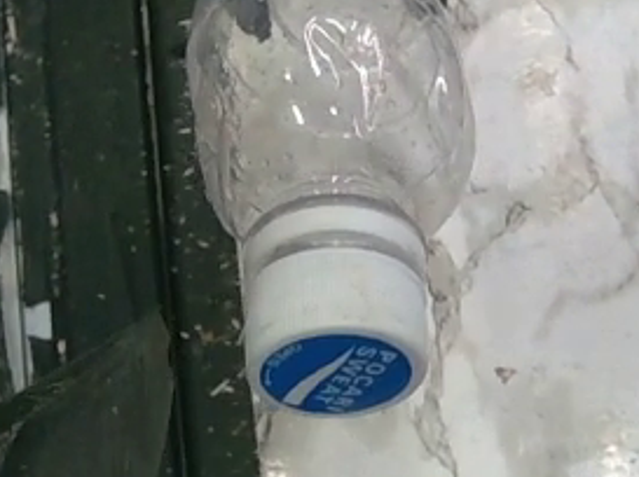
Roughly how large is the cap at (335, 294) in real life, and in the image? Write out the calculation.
Actual size ≈ 3.6 cm
Opposite edges: (335, 204), (335, 415)
Size in the image = 415 - 204 = 211 px
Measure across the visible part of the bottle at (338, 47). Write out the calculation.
Actual size ≈ 4.9 cm
Opposite edges: (191, 80), (447, 23)
Size in the image = √((447 - 191)² + (80 - 23)²) = 262 px
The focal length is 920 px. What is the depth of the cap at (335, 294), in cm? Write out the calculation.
Distance from the camera = focal length · actual size / size in the image = 920 · 3.6 / 211 = 15.7 cm
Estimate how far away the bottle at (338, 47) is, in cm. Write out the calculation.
Distance from the camera = focal length · actual size / size in the image = 920 · 4.9 / 262 = 17.2 cm
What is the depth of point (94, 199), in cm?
40.8
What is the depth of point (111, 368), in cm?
12.3
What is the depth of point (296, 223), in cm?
14.9
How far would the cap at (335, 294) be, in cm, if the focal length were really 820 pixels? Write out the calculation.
Distance from the camera = focal length · actual size / size in the image = 820 · 3.6 / 211 = 14.0 cm
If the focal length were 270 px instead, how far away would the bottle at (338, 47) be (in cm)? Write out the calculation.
Distance from the camera = focal length · actual size / size in the image = 270 · 4.9 / 262 = 5.0 cm
